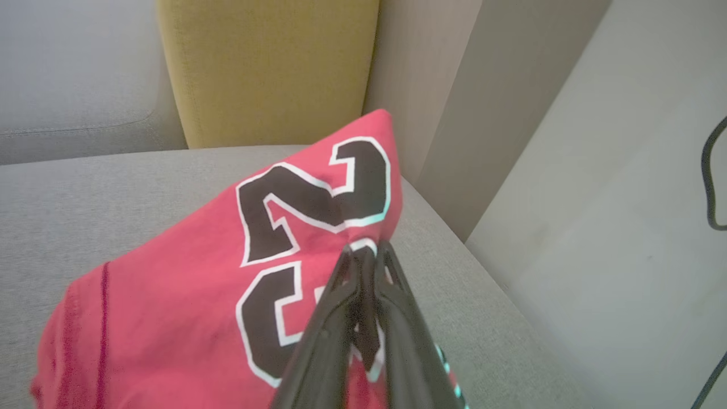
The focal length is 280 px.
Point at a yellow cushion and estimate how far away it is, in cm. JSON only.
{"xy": [268, 57], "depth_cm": 38.9}
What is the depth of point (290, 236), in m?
0.113
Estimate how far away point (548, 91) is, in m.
0.430
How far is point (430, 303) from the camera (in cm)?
24.0
